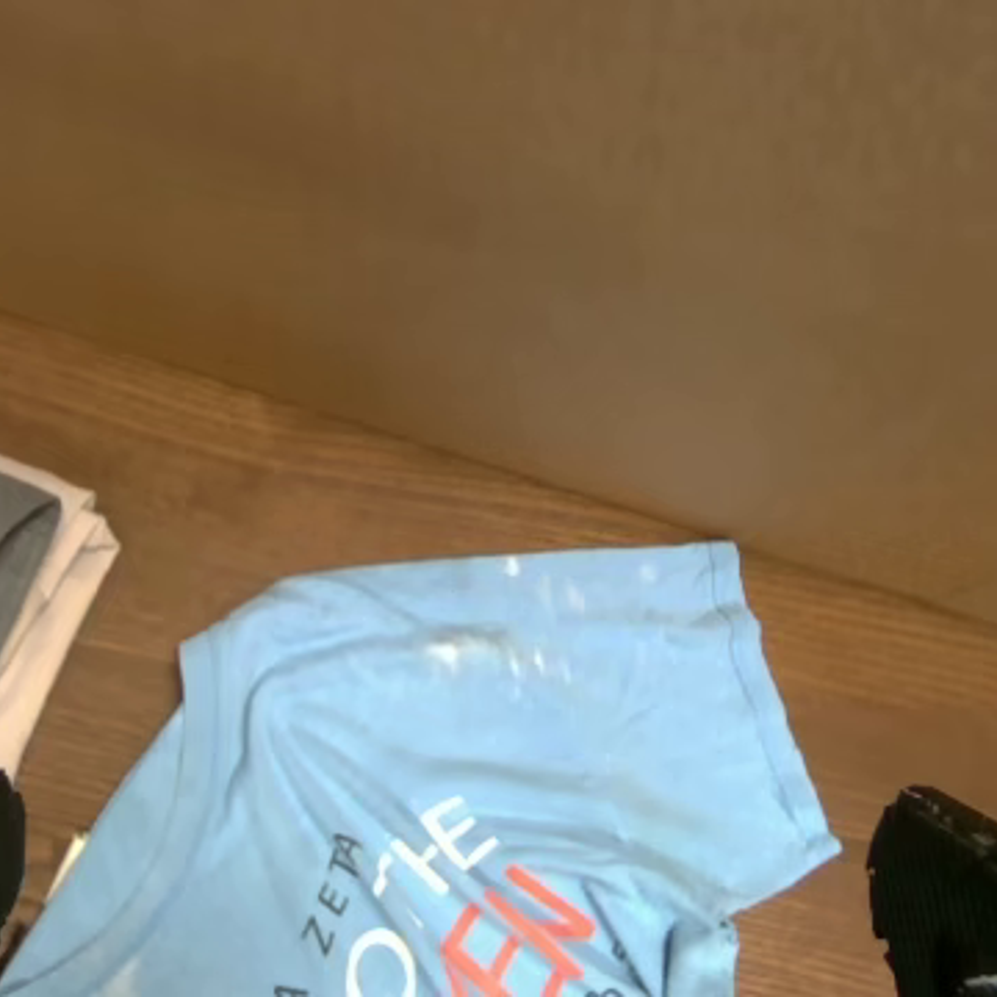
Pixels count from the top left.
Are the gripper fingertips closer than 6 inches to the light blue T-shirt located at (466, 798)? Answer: no
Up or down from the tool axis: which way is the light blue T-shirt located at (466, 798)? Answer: down
